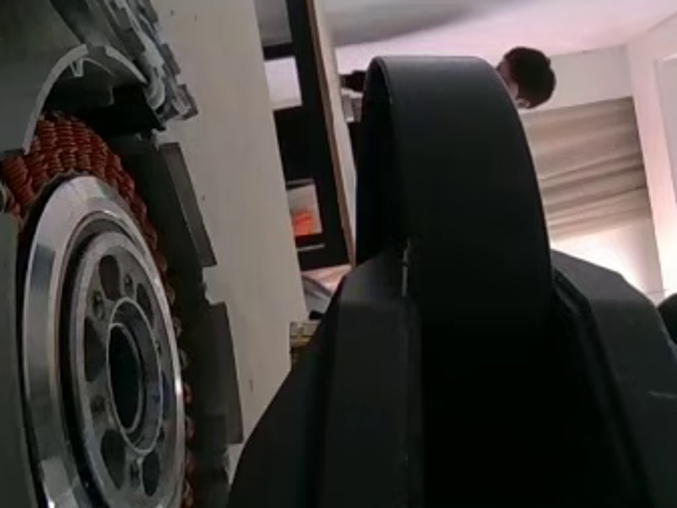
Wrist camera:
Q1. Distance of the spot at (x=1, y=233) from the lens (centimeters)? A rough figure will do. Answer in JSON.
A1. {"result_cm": 9}

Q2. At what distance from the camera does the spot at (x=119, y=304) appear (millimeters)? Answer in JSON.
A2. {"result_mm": 130}

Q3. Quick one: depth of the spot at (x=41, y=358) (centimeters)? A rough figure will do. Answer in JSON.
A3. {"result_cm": 10}

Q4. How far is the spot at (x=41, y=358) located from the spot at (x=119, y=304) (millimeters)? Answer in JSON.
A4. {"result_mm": 26}

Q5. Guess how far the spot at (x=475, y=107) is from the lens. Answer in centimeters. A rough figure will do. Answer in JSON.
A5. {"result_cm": 10}

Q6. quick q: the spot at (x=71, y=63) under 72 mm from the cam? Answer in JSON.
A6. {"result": false}

